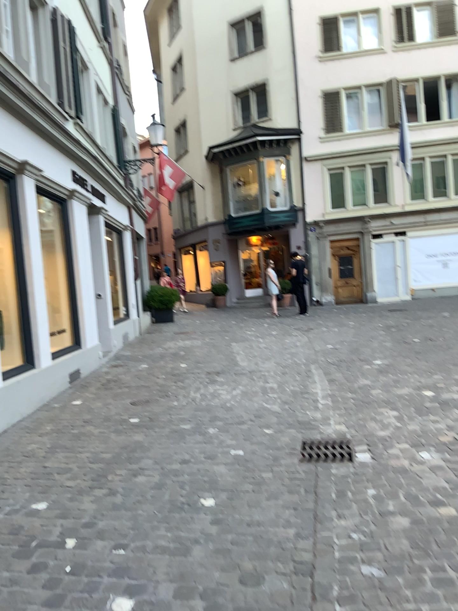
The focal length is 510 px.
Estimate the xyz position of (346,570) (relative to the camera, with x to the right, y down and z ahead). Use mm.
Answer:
(505, 1164, 2180)

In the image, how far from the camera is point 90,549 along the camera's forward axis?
8.12 ft

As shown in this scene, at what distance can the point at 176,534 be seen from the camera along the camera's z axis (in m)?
2.57

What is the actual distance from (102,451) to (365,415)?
2.22 metres

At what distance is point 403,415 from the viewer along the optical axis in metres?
4.29

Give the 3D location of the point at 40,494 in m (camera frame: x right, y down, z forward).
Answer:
(-1.17, 1.21, 3.16)

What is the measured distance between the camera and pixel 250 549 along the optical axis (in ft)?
7.90

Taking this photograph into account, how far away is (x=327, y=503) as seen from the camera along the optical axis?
2836mm

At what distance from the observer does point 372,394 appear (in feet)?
16.3

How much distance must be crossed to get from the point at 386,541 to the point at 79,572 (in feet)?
4.65

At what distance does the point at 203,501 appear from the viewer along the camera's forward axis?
2.95 meters

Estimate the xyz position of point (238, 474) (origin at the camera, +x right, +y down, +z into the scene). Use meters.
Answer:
(0.07, 1.16, 3.34)

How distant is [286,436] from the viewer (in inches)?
160

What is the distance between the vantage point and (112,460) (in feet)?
12.1
